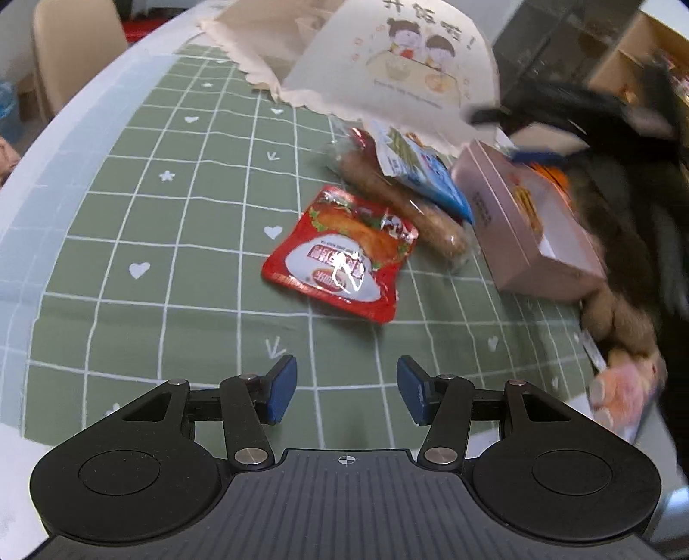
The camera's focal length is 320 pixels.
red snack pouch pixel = (342, 254)
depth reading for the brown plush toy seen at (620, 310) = 30.2 centimeters
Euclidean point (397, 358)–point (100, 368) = 19.4 centimeters
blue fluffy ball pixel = no blue fluffy ball in view
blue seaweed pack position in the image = (420, 172)
